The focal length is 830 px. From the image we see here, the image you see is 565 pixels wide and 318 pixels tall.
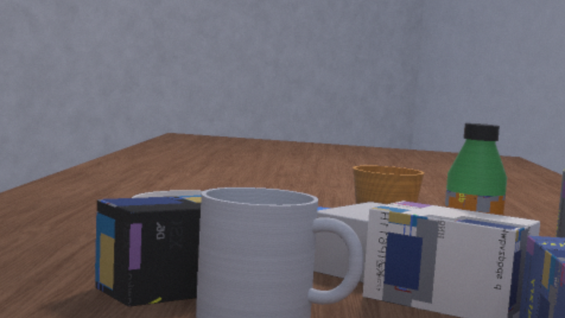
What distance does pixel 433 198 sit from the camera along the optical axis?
128.2 centimetres

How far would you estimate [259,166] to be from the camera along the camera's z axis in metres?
1.57

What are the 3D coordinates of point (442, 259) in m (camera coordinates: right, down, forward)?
(0.123, 0.077, 0.635)

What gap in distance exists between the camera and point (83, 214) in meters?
0.98

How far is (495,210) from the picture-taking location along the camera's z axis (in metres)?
0.70

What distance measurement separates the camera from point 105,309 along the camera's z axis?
608mm

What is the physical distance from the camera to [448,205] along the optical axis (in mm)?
713

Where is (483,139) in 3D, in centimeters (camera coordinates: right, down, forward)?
(17.0, -1.7, 69.9)

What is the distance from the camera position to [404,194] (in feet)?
2.94

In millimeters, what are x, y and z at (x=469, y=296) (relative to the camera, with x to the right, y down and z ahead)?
(142, 104, 623)

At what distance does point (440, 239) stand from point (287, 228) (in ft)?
0.46

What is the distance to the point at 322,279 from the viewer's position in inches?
28.70

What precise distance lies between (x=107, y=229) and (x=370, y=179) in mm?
342

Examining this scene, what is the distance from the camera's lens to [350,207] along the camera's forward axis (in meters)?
0.79
